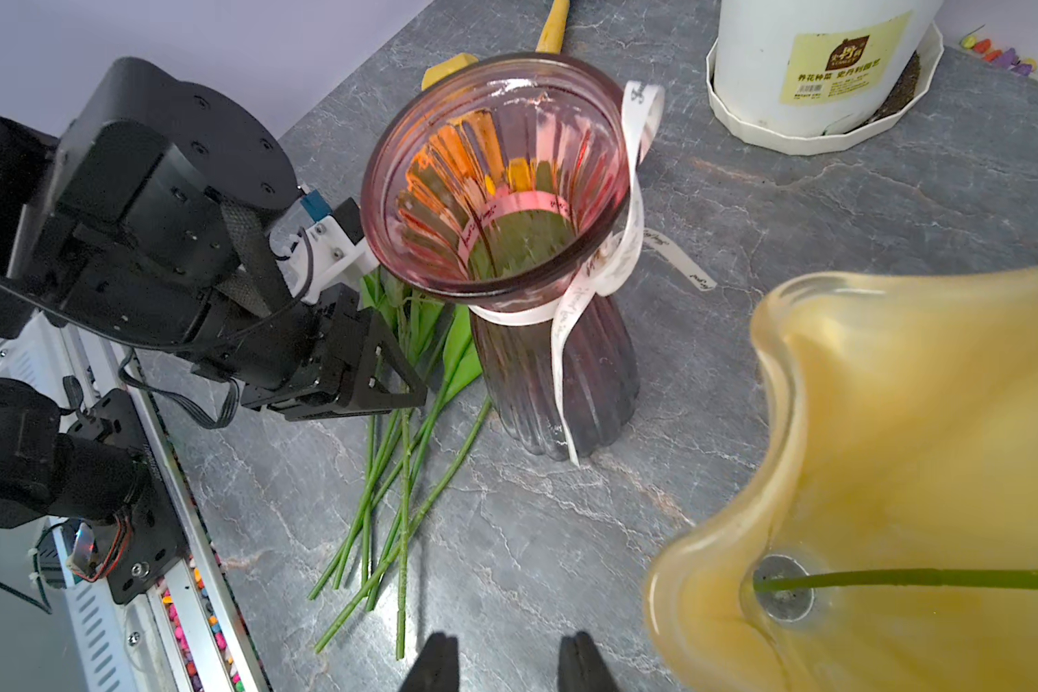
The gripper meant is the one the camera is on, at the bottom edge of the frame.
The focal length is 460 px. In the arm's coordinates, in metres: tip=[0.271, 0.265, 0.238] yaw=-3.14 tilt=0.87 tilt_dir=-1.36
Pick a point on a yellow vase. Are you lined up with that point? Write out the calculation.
Yellow vase: at (963, 398)
Spot straight below the gripper: (586, 618)
Gap right in the picture ≈ 0.114 m
Gap up in the picture ≈ 0.057 m
Picture right, in the arm's axes = (cos(yaw), sin(yaw)) = (cos(-3.14), sin(-3.14)) = (-1.000, -0.002)
Picture up, in the arm's axes = (-sin(yaw), cos(yaw)) = (0.002, -1.000)
Move = gap right · picture right + gap up · picture up = 0.114 · (-1.000, -0.002) + 0.057 · (0.002, -1.000) = (-0.114, -0.057) m
Target = tip + move = (0.271, 0.265) + (-0.114, -0.057) = (0.157, 0.208) m
Distance to move = √((-0.114)² + (-0.057)²) = 0.127 m
Lined up (within 0.02 m)? 0.127 ≥ 0.02, so no
